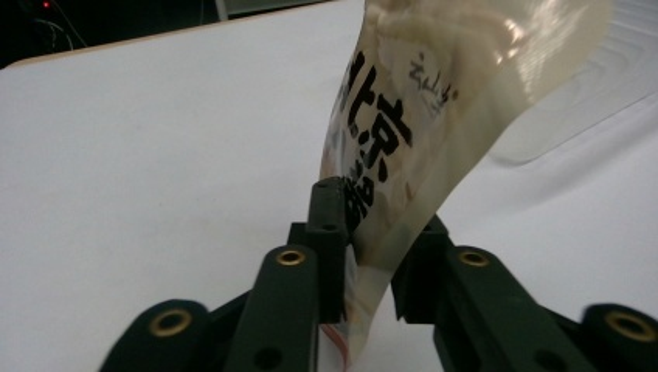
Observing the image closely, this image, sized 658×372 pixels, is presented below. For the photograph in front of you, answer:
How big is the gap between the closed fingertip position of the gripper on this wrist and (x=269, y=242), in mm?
102

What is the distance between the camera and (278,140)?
26.7cm

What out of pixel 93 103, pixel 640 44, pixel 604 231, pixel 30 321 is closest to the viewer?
pixel 30 321

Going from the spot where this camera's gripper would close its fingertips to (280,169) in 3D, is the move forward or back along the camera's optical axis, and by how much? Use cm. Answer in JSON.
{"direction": "forward", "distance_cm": 13.0}

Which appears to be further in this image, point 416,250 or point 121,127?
point 121,127

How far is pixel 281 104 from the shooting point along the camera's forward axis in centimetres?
30.1

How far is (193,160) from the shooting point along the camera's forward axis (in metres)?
0.252

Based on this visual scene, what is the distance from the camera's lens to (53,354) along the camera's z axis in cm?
15.9

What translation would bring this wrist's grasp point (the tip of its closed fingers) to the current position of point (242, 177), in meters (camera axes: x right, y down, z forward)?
(-0.071, -0.014, 0.125)

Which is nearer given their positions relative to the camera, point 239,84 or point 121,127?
point 121,127

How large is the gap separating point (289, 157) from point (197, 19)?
1640mm

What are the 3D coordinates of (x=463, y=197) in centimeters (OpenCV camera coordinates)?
(8.9, 0.7, 22.3)

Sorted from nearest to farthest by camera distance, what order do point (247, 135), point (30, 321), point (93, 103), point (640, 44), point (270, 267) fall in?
point (270, 267)
point (30, 321)
point (247, 135)
point (93, 103)
point (640, 44)

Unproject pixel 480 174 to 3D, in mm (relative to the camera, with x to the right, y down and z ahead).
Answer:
(107, -9, 238)

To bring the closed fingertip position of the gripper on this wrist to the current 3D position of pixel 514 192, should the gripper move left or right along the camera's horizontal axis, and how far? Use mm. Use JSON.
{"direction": "right", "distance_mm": 115}

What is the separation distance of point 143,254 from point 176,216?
3.0cm

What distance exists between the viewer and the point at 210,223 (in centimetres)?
21.1

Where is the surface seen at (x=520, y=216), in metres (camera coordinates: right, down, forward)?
(0.121, 0.019, 0.212)

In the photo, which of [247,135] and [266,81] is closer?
[247,135]

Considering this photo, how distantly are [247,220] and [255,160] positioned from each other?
56mm

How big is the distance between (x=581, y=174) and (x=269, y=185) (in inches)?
8.67

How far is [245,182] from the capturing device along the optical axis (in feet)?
0.772

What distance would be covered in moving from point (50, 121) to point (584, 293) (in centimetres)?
40.7

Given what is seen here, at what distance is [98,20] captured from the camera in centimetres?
147.5

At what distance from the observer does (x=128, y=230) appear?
8.19 inches

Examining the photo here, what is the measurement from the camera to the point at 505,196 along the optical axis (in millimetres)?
223

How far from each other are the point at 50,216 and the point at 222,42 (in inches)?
10.25
